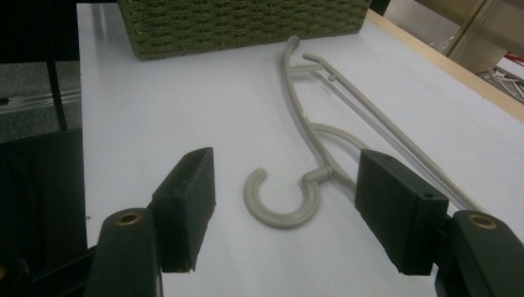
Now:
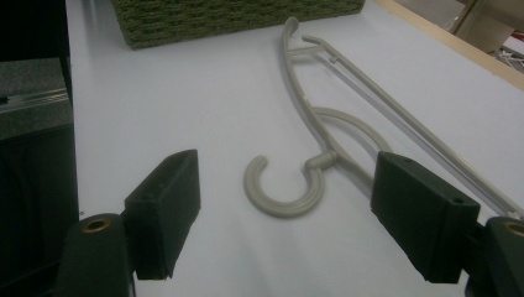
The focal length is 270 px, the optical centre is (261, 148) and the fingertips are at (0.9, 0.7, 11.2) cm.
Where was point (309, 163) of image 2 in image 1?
[306, 177]
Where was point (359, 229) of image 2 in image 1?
[351, 241]
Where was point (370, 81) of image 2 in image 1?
[366, 100]
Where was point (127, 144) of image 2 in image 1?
[134, 150]
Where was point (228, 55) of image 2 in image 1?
[231, 69]
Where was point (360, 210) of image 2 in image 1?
[352, 223]
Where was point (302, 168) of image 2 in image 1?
[299, 182]
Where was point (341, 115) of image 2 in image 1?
[338, 132]
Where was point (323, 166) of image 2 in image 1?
[319, 180]
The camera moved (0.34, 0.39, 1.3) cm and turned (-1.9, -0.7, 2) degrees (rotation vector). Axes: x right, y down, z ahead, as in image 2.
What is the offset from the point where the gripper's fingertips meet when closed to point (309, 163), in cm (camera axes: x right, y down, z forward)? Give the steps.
In image 1: (306, 177)
Lens distortion: small
Without the rotation = (306, 177) rotated by (1.9, 0.7, -2) degrees = (310, 166)
Disparity in y = 166 − 163 = 3 px, too small to triangulate
Estimated depth ≈ 22.7 cm
Right of the camera = (x − centre x) × depth / focal length = (309 − 261) × 22.7 / 270 = 4.0 cm
Down from the camera = (y − centre y) × depth / focal length = (163 − 148) × 22.7 / 270 = 1.3 cm
Offset = (right, down, depth) − fingertips = (4.0, 1.3, 22.7) − (0.9, 0.7, 11.2) = (3.1, 0.6, 11.5) cm
Would closing now pinch that exact spot? no
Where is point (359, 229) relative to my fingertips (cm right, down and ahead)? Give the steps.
In image 1: (351, 241)
Lens distortion: small
Without the rotation = (351, 241) rotated by (1.9, 0.7, -2) degrees = (357, 228)
Disparity in x = 357 − 359 = -2 px, too small to triangulate
Estimated depth ≈ 20.2 cm
Right of the camera = (x − centre x) × depth / focal length = (359 − 261) × 20.2 / 270 = 7.3 cm
Down from the camera = (y − centre y) × depth / focal length = (229 − 148) × 20.2 / 270 = 6.1 cm
Offset = (right, down, depth) − fingertips = (7.3, 6.1, 20.2) − (0.9, 0.7, 11.2) = (6.4, 5.4, 9.0) cm
Would closing now pinch that exact spot? no
